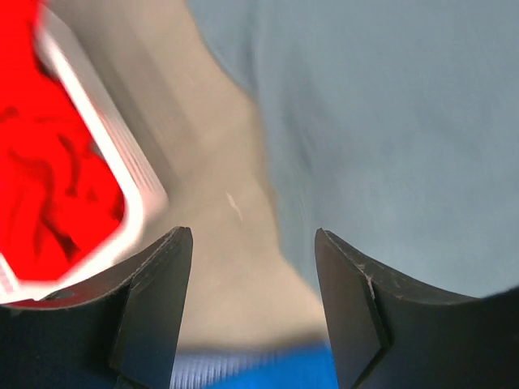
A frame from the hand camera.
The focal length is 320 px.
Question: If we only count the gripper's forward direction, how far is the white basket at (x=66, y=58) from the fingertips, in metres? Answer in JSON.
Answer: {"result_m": 0.203}

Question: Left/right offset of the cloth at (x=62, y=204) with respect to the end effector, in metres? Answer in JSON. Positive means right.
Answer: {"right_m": -0.193}

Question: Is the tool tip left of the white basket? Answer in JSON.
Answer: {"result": false}

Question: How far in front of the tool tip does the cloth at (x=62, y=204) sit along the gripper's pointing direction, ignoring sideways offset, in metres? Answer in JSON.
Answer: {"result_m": 0.114}

